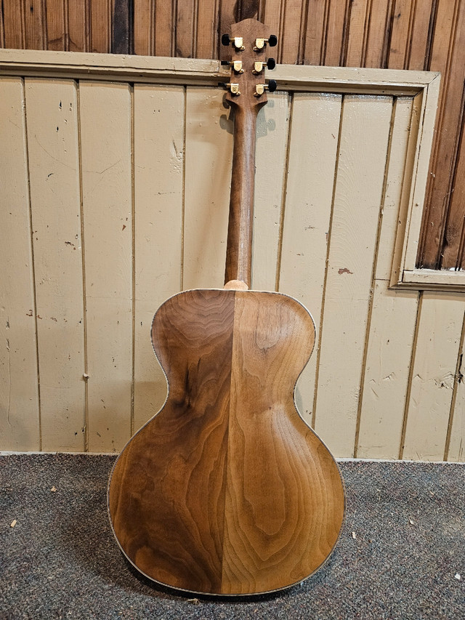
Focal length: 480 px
* **the vertical wood plank located at (57, 259) measured width:** 0.104 m
* **true length of the guitar neck located at (243, 139):** 0.529 m
* **physical length of the acoustic guitar located at (230, 412):** 0.942 m
* **the vertical wood plank located at (57, 259) / the guitar headstock located at (249, 64) larger:** the vertical wood plank
